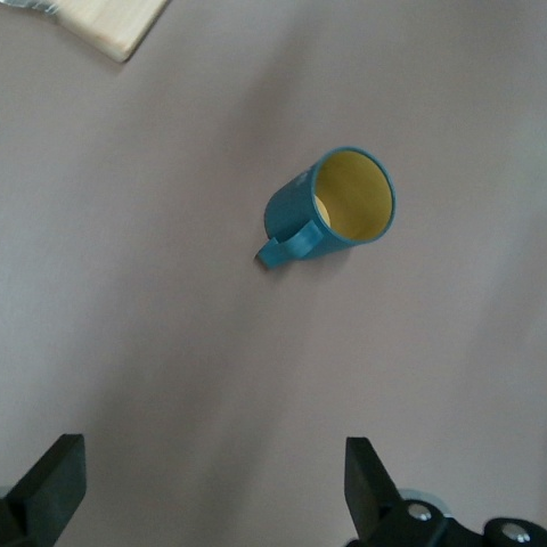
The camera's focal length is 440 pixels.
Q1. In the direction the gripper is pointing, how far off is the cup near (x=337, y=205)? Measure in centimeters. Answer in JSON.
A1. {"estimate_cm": 26.3}

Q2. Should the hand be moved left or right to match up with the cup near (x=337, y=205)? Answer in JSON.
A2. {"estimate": "right"}

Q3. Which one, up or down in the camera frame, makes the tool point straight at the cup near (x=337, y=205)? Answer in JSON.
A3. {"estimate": "up"}

